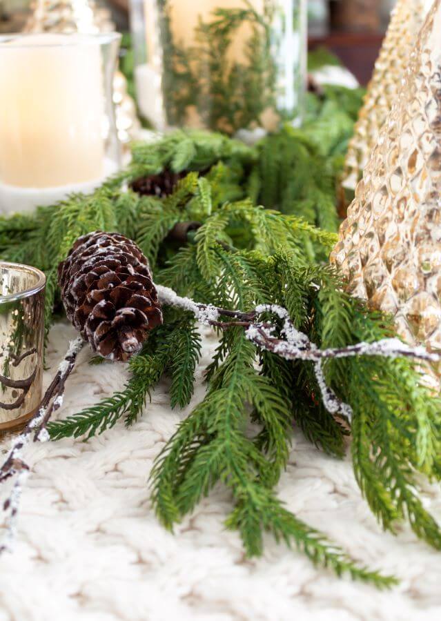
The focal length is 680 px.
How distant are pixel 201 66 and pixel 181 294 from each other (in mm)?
389

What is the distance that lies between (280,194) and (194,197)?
0.53 feet

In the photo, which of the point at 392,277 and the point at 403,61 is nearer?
the point at 392,277

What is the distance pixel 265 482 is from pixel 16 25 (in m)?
1.49

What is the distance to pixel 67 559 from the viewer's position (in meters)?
0.28

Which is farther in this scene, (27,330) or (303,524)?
(27,330)

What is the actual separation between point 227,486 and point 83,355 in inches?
6.8

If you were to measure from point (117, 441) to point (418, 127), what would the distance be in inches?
8.7

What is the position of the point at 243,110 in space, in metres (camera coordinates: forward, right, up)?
(0.74, 0.03, 0.22)

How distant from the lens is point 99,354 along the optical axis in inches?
15.4

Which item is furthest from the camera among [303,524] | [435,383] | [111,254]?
[111,254]

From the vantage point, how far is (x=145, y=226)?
507 mm

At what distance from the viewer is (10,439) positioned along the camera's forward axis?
363mm

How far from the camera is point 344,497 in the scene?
1.04 ft

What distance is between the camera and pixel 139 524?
0.30m

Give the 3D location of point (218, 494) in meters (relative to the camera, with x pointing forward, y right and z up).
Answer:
(0.32, 0.00, -0.09)

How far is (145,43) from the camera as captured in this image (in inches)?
42.8

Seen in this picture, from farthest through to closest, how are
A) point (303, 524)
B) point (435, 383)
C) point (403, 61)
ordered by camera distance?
point (403, 61)
point (435, 383)
point (303, 524)

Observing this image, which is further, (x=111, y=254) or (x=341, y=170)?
(x=341, y=170)

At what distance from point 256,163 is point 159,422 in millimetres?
379

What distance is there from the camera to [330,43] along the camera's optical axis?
2.24 metres

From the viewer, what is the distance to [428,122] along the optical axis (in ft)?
1.04

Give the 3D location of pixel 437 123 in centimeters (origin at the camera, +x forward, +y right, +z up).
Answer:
(31, 10, 9)
